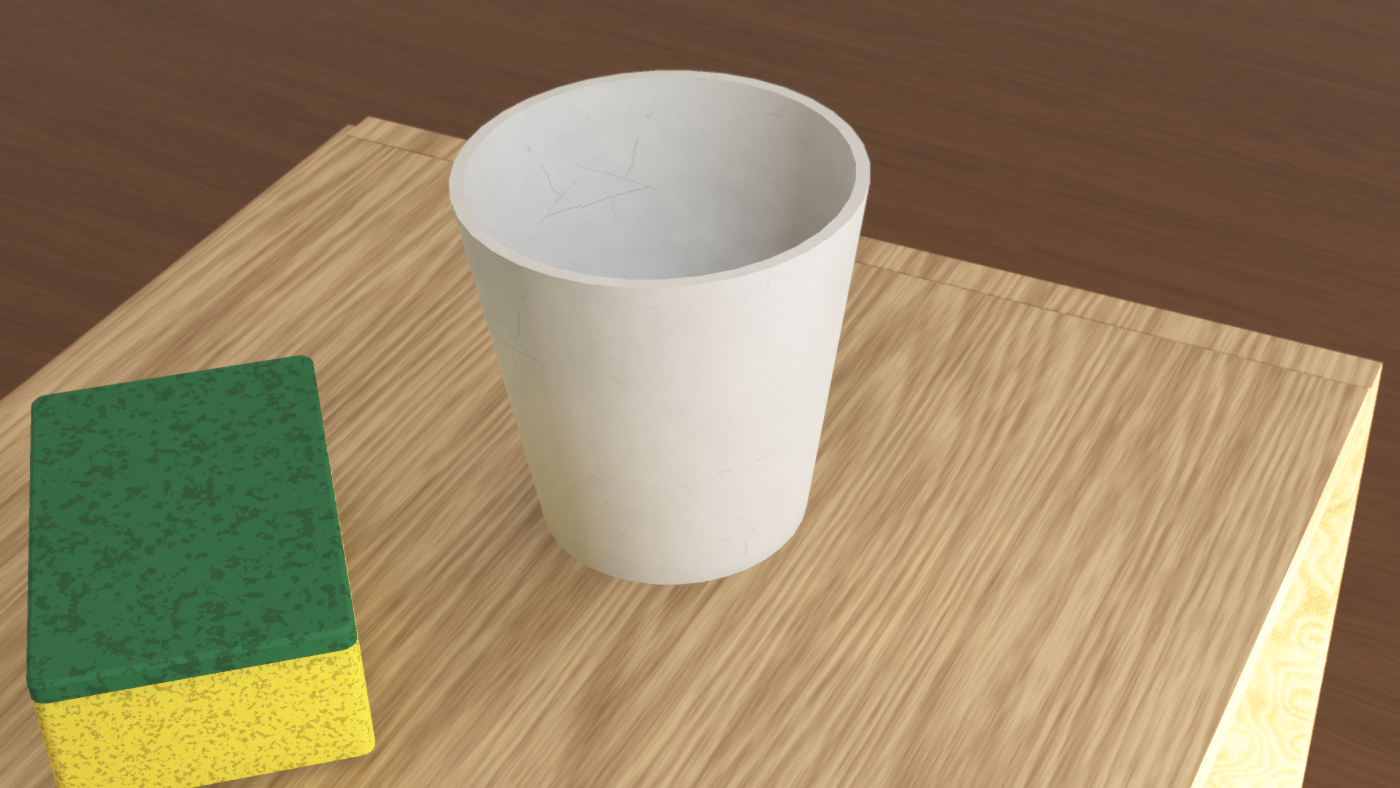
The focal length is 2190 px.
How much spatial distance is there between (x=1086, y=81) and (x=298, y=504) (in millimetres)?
1628

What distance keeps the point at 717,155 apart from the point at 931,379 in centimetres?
9.0

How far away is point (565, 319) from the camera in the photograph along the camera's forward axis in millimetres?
445

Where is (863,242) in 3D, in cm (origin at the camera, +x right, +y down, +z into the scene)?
(4.6, -4.2, 61.0)

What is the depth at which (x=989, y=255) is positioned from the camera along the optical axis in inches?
69.87

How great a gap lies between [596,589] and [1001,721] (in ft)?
0.32

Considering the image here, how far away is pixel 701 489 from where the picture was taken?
0.48 metres

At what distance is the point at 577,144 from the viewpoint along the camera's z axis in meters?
0.51

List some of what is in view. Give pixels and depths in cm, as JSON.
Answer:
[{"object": "sponge", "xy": [190, 582], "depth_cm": 44.7}]

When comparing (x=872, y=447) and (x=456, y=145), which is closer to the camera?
(x=872, y=447)

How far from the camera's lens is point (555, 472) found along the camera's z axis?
487 mm

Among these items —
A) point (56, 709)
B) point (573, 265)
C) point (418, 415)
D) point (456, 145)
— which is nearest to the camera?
point (56, 709)

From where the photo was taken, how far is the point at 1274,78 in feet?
6.55

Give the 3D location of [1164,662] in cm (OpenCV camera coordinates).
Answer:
(10.0, 5.8, 47.3)

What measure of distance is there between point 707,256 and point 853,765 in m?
0.13

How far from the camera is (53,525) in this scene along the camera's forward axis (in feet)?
1.52

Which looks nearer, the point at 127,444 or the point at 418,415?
the point at 127,444

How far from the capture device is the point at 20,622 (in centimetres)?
49.5
